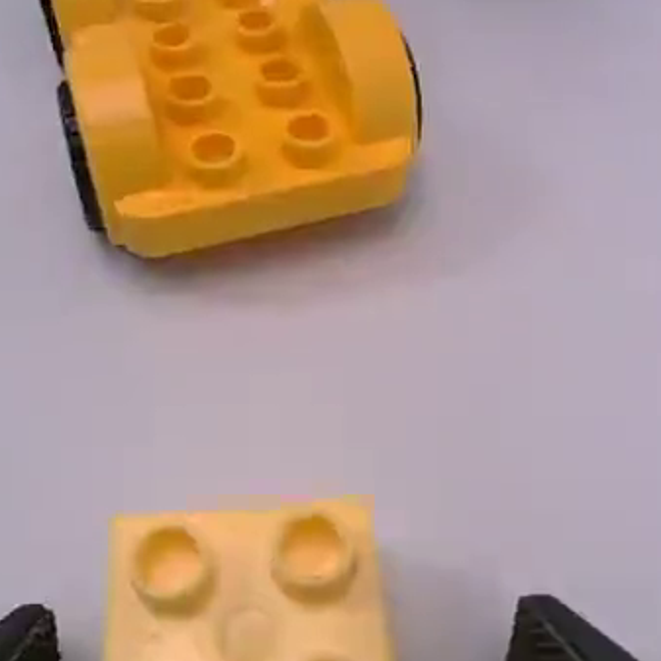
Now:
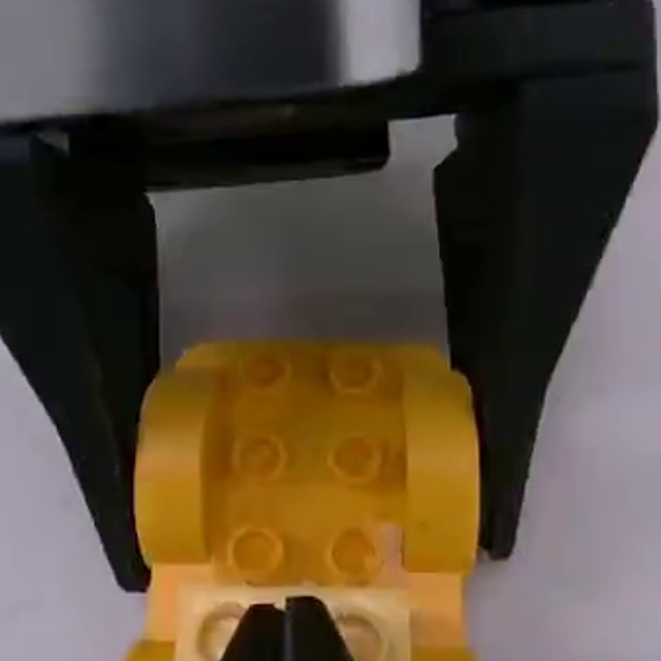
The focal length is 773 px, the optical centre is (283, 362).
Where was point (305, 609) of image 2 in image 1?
on the gripper
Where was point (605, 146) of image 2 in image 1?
out of view
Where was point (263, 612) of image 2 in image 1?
on the gripper
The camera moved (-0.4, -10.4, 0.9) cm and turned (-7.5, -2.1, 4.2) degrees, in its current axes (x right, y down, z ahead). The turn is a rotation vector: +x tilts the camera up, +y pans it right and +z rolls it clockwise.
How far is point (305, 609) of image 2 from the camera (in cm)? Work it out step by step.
In image 1: it moves with the camera, so can't triangulate
Depth by eye ≈ 8.7 cm
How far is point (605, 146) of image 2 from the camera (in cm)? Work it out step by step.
In image 1: out of view, so can't triangulate
Depth by eye ≈ 9.8 cm
